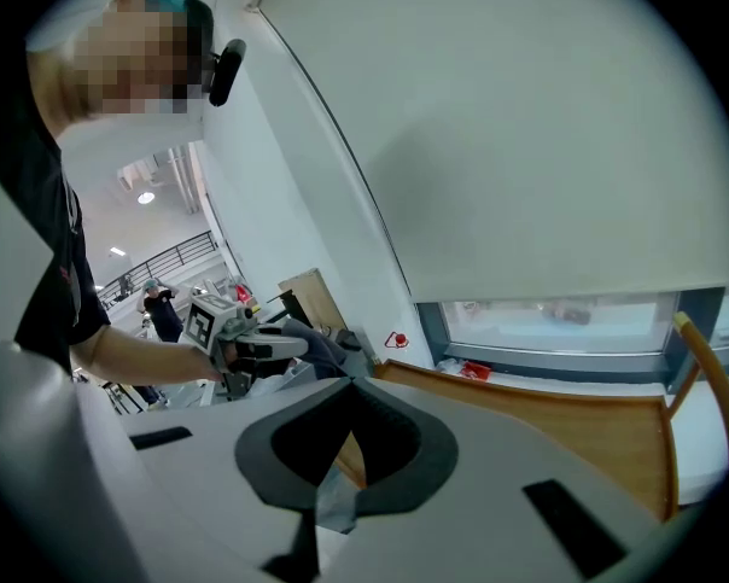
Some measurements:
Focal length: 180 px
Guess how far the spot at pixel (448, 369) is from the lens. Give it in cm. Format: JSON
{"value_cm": 68.3}
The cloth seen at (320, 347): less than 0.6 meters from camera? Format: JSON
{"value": true}
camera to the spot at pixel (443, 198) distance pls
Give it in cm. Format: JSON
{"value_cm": 41.0}
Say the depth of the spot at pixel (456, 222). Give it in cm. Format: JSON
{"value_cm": 41.6}
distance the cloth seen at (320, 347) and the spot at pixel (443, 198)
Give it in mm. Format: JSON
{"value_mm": 436}
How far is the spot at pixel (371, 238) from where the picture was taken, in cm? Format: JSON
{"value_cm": 57.8}
